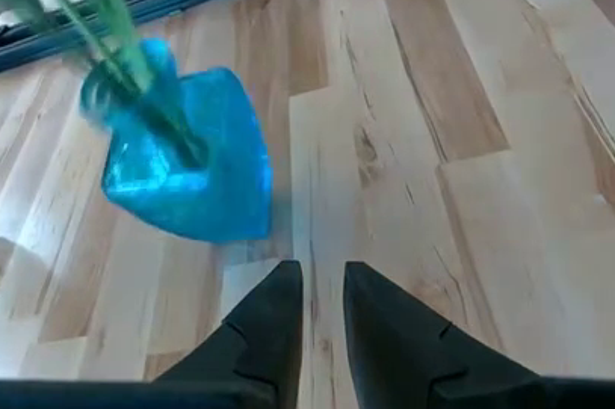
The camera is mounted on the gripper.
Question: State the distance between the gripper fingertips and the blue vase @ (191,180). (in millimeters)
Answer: 130 mm

